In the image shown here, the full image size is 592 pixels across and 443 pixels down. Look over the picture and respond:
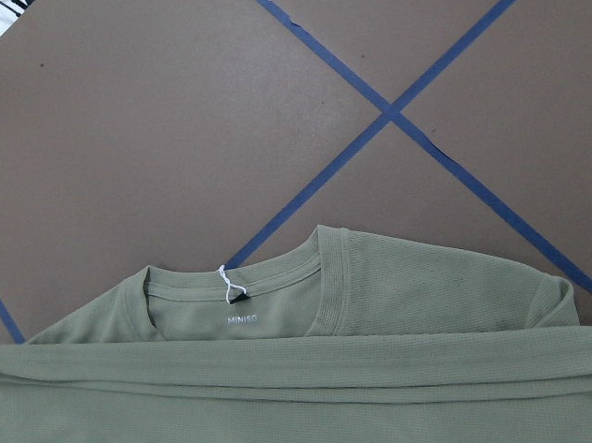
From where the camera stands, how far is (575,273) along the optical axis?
1.033ft

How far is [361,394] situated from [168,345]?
0.165 m

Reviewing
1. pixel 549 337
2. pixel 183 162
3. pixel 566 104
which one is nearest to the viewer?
pixel 549 337

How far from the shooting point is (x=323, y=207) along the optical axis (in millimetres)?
369

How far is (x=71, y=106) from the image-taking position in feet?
1.498

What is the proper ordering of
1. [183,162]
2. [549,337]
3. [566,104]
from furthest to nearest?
[183,162]
[566,104]
[549,337]

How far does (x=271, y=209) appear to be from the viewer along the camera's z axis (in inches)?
14.96

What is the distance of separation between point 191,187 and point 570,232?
0.314 meters

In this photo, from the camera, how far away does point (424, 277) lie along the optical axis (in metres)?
0.338

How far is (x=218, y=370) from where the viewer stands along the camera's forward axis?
355 mm

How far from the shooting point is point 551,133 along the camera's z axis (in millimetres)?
338

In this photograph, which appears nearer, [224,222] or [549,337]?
[549,337]

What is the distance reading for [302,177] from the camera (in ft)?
1.245

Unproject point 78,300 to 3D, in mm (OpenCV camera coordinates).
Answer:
(-203, 74, 405)

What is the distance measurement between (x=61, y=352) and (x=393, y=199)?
32.8 centimetres

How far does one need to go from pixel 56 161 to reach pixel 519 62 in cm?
44.4

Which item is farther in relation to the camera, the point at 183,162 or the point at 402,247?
the point at 183,162

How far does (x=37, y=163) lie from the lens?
1.481ft

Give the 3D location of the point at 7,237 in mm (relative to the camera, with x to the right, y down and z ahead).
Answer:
(-294, 16, 441)

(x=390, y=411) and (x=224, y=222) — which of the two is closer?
(x=390, y=411)

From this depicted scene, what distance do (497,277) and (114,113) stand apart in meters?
0.386

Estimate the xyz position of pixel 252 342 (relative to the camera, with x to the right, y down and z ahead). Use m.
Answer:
(-0.035, 0.099, 0.354)
